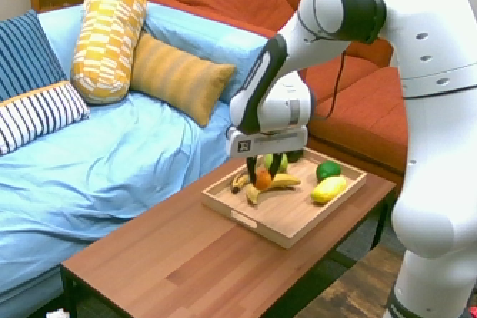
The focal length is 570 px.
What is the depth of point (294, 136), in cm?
135.9
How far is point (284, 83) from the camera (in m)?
1.19
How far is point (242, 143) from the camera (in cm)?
133.3
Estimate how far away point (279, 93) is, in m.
1.16
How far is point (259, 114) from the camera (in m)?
1.13
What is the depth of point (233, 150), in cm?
133.6
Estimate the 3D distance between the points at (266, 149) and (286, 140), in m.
0.05
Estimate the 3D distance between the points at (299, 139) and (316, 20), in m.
0.44
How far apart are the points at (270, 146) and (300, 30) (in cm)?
40.3
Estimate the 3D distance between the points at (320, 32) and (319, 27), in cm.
0.8
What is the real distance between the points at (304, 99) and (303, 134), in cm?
19.7
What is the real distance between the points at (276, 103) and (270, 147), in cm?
21.9
